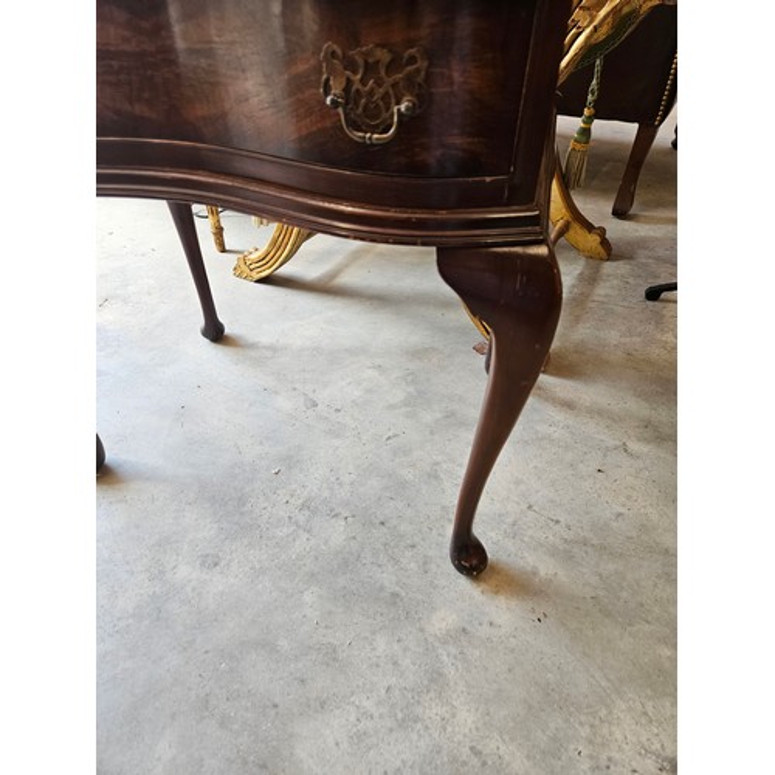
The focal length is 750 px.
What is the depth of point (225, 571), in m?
0.930
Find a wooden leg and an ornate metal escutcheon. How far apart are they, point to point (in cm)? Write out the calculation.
Wooden leg: at (512, 363), depth ≈ 73.0 cm
Ornate metal escutcheon: at (372, 89), depth ≈ 63.8 cm
Gap across the image ≈ 26.6 cm
Depth gap = 73.0 - 63.8 = 9.2 cm
Total distance = √(gap across the image² + depth gap²) = √(26.6² + 9.2²) = 28.1 cm
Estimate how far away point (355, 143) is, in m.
0.660
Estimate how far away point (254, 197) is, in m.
0.711
